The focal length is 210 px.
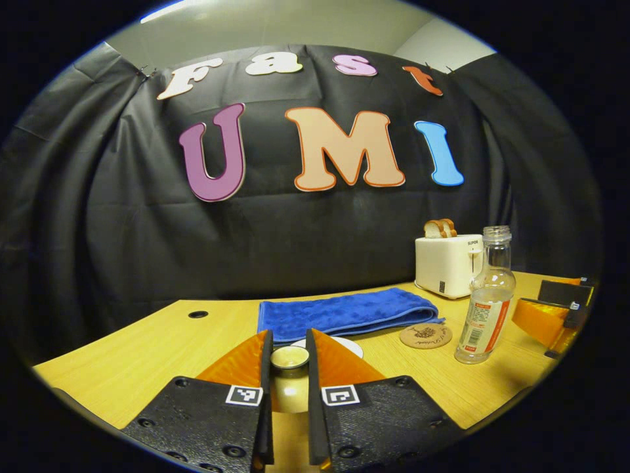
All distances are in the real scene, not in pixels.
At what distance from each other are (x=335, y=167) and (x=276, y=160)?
172mm

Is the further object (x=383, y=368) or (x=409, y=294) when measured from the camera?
(x=409, y=294)

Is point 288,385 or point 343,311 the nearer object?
point 288,385

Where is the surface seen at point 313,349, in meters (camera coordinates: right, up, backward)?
(0.001, -0.084, -0.120)

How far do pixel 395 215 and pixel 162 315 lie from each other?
737 mm

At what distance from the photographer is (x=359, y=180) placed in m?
0.588

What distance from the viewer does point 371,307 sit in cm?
36.9

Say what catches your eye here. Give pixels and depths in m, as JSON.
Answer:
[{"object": "round coaster", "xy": [426, 335], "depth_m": 0.269}, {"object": "teacup lid", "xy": [289, 357], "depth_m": 0.113}]

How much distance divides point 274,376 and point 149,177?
746mm

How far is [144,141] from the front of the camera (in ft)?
1.631

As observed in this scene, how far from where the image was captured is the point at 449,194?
2.028 feet

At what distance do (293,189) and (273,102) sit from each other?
0.367 meters

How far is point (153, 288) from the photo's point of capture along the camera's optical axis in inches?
20.30

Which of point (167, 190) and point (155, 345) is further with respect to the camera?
point (167, 190)

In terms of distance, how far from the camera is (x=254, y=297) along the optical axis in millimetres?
592

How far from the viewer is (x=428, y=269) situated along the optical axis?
1.661 ft

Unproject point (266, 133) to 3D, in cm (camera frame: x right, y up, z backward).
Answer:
(-13.8, 35.9, -55.5)

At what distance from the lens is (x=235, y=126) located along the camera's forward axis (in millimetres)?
460
